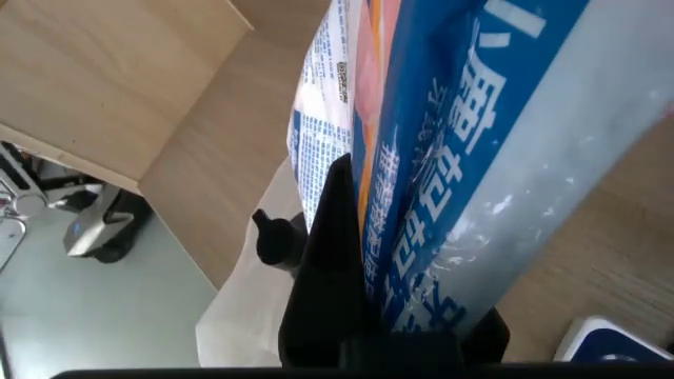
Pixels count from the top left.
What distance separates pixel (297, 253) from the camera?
21.7 cm.
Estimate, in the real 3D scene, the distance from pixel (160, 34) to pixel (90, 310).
165.7 cm.
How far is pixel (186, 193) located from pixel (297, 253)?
33.3 cm.
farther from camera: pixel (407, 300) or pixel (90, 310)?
Pixel (90, 310).
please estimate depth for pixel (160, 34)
48.9 cm.
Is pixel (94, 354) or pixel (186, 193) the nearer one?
Pixel (186, 193).
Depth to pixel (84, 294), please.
168.2 cm.
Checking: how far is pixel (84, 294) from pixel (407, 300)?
210.5 cm.
